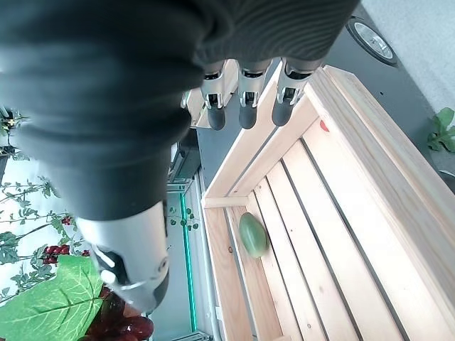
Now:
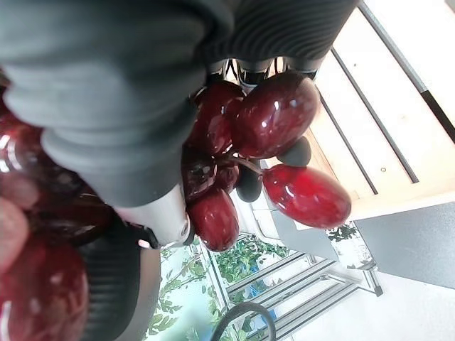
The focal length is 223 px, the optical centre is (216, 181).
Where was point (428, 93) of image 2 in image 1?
[335, 277]
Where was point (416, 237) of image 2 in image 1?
out of view
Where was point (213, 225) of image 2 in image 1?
out of view
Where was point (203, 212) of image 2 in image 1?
out of view
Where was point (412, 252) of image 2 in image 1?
out of view
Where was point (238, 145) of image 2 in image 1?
out of view
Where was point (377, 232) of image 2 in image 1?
out of view
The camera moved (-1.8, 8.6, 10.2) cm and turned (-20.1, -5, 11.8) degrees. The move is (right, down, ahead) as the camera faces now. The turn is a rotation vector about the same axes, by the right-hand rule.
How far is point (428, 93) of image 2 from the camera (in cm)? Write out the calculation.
Match in image 1: (335, 277)
Lens distortion: small
With the camera's turn undone = (335, 277) rotated by (20.1, 5, -11.8) degrees = (362, 169)
Disparity in y = 169 - 93 = 76 px
Pixels from centre = 169 - 181 = -12 px
Depth = (focal length * move down - pixels from centre * move ahead) / disparity = (223 * 8.6 - (-12) * 10.2) / 76 = (1917.8 - (-122.4)) / 76 = 2040.2 / 76 = 26.8 cm
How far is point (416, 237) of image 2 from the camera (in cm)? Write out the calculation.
Match in image 1: out of view, so can't triangulate
Depth: about 35.6 cm
